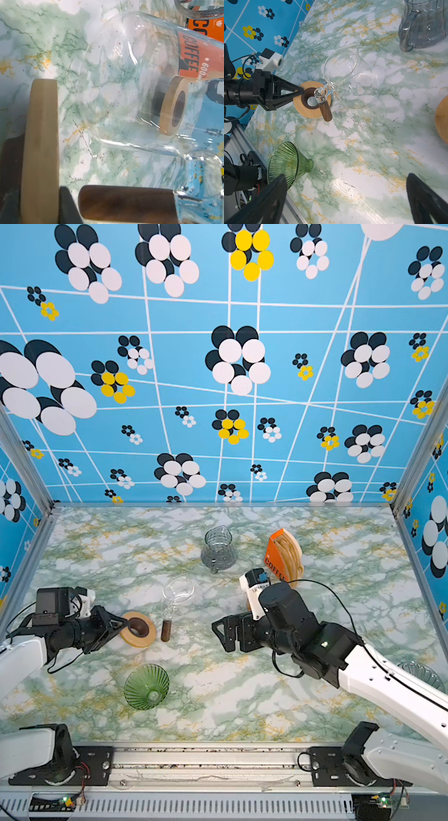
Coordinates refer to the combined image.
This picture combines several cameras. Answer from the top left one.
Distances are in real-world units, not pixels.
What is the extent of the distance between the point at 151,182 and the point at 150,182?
0.015 meters

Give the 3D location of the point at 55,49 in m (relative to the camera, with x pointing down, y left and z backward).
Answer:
(-0.042, 0.039, -0.166)

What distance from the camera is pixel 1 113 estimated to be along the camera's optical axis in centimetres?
13.7

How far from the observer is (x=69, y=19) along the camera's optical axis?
17.0 centimetres

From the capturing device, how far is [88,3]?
0.186 meters

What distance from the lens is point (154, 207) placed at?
0.181 metres

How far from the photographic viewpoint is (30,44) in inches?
5.62

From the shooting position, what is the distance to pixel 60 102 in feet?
0.620

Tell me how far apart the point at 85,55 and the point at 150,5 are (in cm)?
13.9

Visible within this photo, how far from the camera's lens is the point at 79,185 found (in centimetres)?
25.1

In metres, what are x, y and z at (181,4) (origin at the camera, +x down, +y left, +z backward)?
(-0.123, -0.080, -0.311)

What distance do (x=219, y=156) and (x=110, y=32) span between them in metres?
0.120

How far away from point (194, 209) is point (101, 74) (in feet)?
0.376

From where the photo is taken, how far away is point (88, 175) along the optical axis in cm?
26.6

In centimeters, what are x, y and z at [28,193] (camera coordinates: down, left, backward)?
(2.4, 2.6, -7.8)

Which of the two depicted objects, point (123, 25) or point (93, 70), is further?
point (123, 25)

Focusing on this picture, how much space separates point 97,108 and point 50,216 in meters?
0.167

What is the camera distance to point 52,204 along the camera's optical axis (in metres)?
0.080
